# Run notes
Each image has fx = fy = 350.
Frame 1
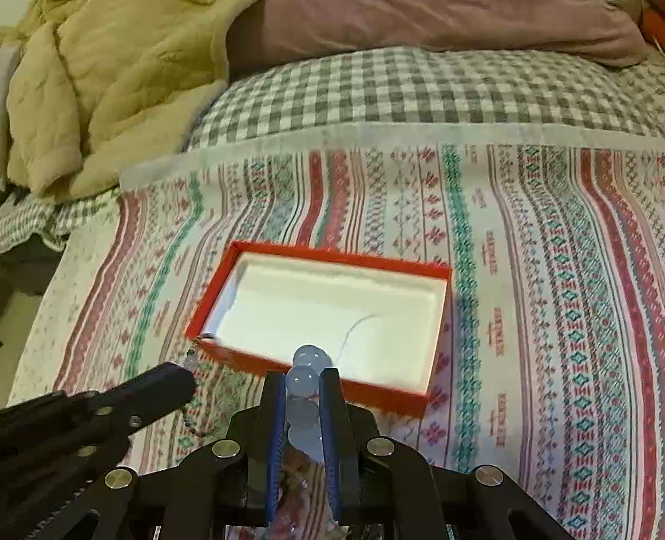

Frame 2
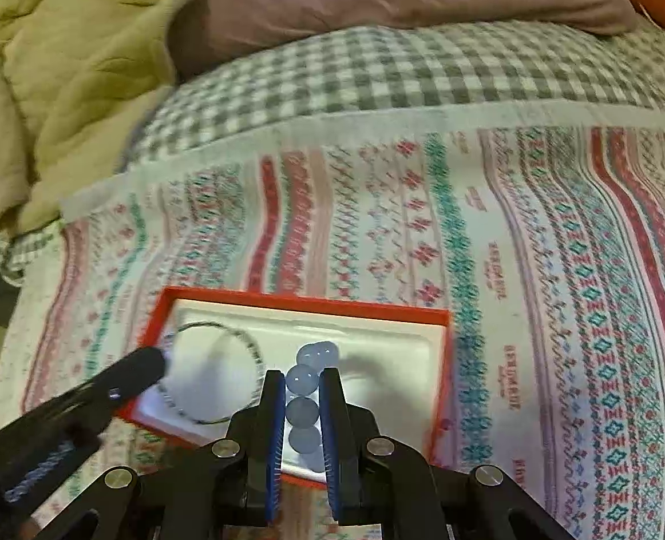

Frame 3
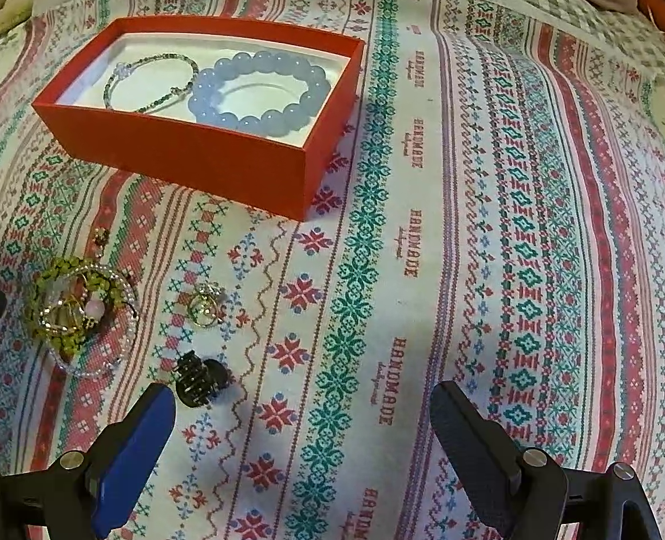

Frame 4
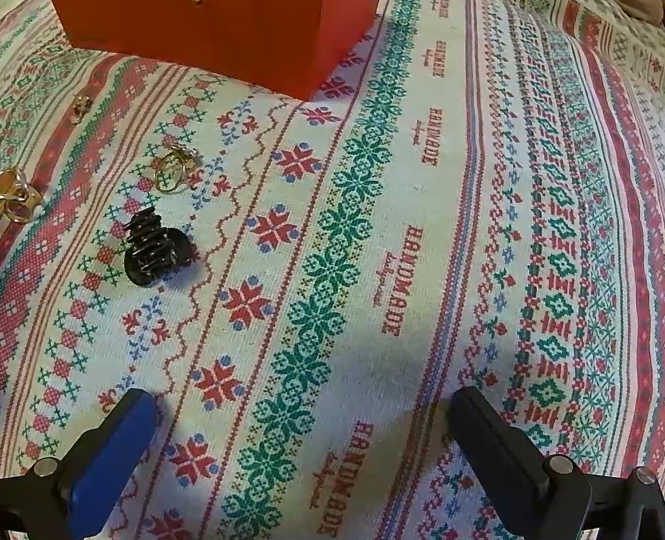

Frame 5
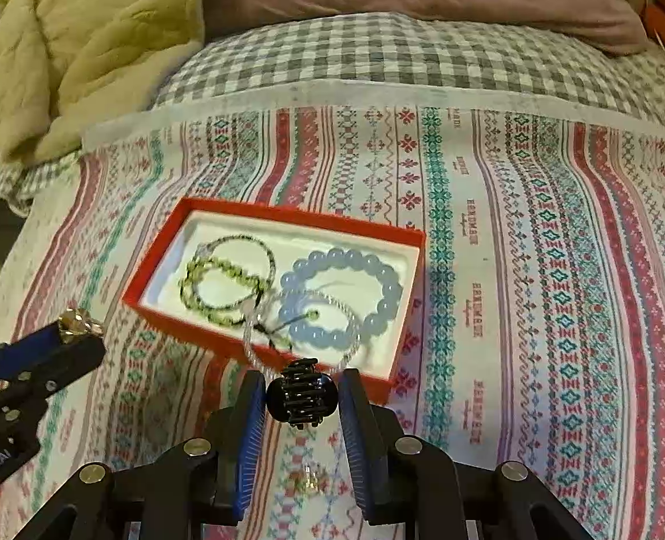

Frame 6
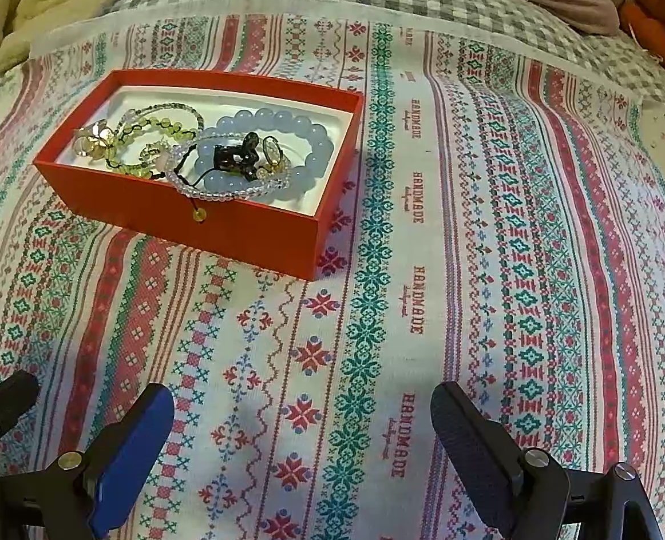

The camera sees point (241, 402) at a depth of 0.153 m.
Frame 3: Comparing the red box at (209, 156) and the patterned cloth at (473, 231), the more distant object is the patterned cloth.
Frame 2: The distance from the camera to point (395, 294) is 0.229 m.
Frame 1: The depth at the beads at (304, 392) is 0.113 m.
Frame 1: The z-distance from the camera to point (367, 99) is 0.389 m.
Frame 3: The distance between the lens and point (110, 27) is 0.165 m.
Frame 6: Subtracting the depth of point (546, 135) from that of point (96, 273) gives -0.071 m.
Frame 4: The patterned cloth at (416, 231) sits 0.125 m from the camera.
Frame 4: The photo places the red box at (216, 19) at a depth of 0.115 m.
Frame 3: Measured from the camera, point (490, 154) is 0.198 m away.
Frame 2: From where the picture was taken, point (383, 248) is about 0.247 m away.
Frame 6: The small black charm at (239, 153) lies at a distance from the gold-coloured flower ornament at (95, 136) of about 0.096 m.
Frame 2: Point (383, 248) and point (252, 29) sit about 0.411 m from each other.
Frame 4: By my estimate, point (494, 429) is 0.081 m from the camera.
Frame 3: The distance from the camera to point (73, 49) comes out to 0.233 m.
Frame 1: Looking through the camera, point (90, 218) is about 0.511 m away.
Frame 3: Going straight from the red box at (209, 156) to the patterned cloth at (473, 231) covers 0.136 m.
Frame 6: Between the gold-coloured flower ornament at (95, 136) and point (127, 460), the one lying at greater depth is the gold-coloured flower ornament at (95, 136).
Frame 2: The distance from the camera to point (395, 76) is 0.307 m.
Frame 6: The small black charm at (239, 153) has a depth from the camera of 0.162 m.
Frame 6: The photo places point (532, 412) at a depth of 0.150 m.
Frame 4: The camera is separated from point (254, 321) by 0.111 m.
